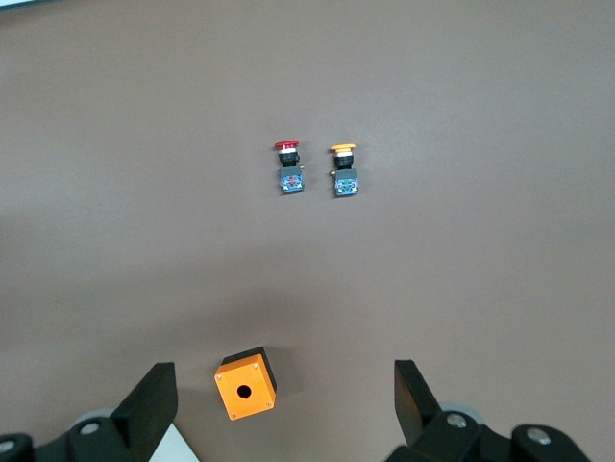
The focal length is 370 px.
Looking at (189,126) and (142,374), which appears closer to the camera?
(189,126)

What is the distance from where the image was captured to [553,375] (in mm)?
627

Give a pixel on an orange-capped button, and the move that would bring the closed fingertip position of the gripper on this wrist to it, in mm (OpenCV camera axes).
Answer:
[344,165], offset (64, -163, 406)

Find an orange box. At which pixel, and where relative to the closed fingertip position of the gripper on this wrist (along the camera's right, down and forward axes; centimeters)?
[245,383], offset (-8.8, 17.1, 40.3)

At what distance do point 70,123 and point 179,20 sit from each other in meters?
0.236

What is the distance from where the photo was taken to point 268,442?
64.5 cm

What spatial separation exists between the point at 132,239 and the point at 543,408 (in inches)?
29.60

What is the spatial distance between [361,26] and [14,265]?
679 millimetres

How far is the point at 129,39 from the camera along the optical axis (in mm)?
570

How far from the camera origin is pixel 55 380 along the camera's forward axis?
63.2 centimetres

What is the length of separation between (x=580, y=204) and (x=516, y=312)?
20.2cm

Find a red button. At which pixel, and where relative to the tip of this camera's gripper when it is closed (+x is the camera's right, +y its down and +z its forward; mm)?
(287, 163), offset (-23, -166, 406)

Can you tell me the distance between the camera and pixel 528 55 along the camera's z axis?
568 mm

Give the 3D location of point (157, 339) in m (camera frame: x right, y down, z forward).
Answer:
(-0.257, 0.180, 0.624)

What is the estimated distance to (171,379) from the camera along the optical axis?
14.6 cm

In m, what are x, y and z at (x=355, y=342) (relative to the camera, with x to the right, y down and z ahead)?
(0.076, 0.184, 0.623)

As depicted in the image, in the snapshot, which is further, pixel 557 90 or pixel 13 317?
pixel 13 317

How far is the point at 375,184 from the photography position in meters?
0.593

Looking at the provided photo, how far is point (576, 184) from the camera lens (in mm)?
590

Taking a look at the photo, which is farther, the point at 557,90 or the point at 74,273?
the point at 74,273
